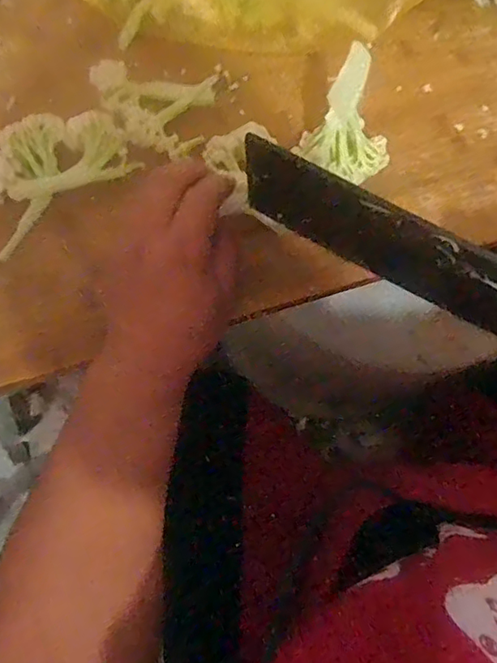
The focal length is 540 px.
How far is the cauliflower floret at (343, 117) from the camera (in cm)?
40.4
